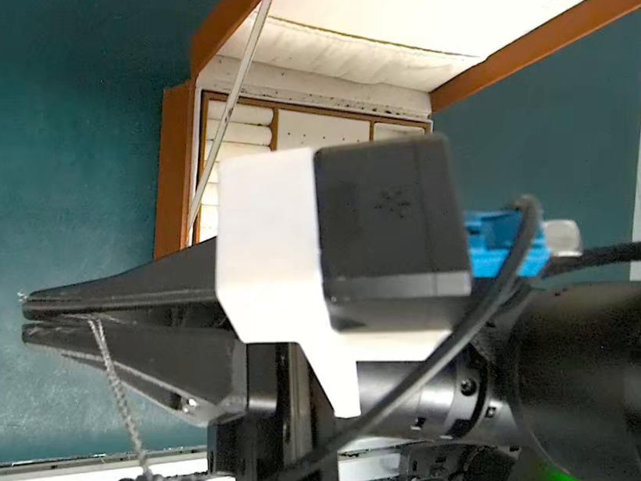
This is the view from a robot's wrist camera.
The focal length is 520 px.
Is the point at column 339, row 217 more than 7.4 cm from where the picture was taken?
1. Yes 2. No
1. Yes
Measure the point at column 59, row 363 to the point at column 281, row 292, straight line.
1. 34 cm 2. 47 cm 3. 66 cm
1. 34 cm
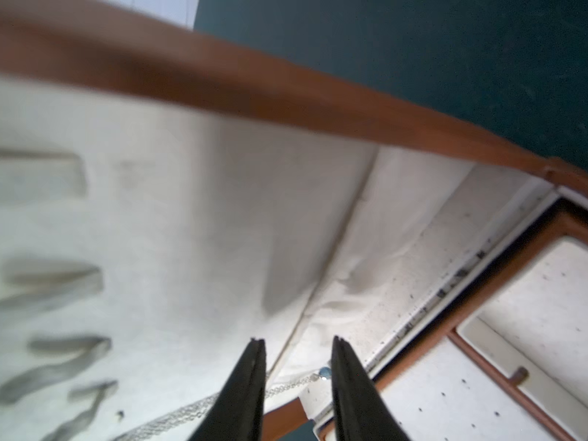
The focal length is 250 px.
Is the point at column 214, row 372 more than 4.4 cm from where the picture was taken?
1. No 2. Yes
2. Yes
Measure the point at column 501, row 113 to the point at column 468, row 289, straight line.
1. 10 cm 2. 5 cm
1. 10 cm
